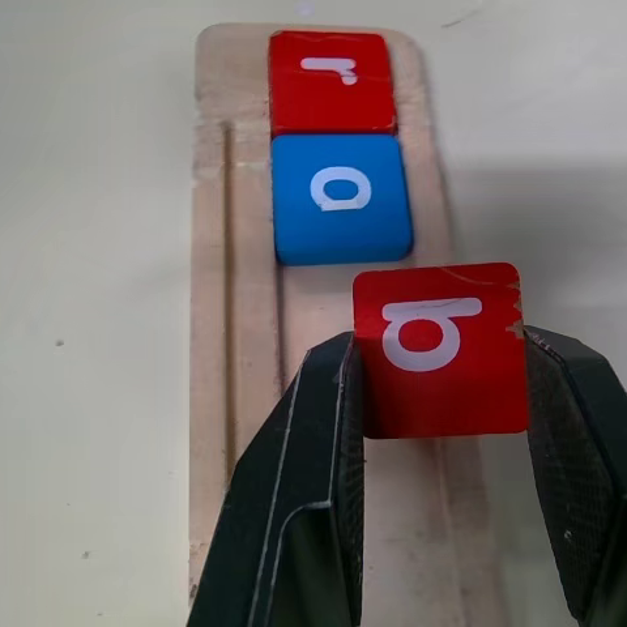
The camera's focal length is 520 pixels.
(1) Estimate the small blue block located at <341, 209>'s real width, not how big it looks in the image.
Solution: 3.5 cm
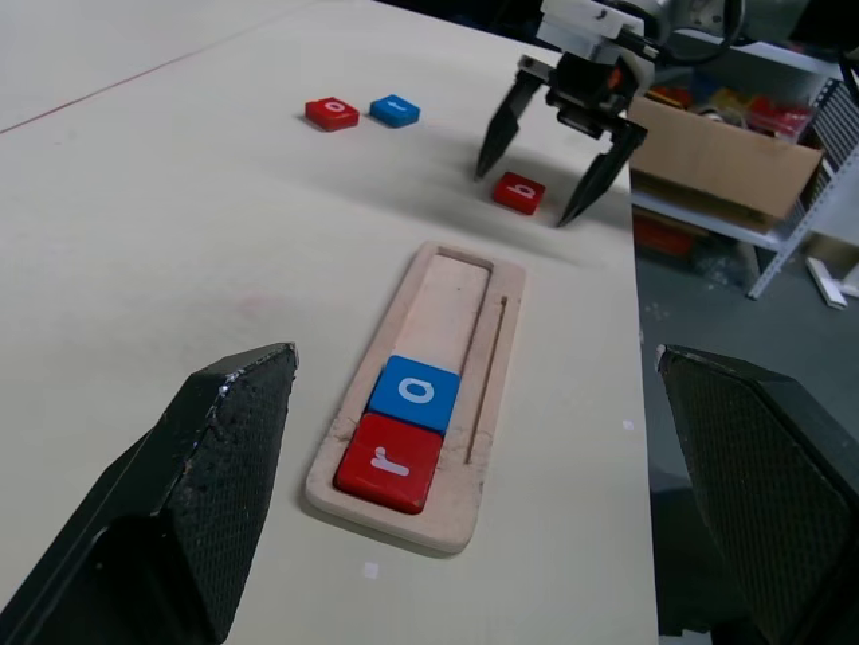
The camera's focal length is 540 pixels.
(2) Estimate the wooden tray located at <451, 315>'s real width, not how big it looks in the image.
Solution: 6.2 cm
